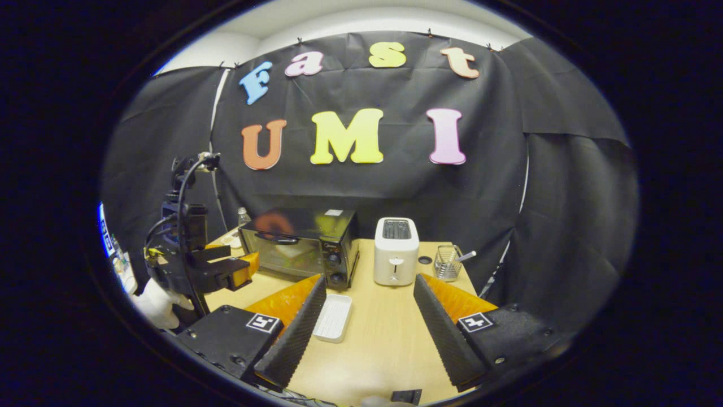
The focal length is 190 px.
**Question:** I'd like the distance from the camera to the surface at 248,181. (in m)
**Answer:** Its depth is about 0.902 m.

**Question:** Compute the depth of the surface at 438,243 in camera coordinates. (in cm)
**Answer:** It's 74.9 cm away.

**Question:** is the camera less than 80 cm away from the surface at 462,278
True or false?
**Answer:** true

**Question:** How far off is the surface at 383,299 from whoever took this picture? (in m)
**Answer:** Around 0.456 m.

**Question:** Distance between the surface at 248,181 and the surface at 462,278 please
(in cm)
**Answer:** Roughly 118.8 cm in a straight line.

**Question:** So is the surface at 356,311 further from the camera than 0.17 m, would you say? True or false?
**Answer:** true

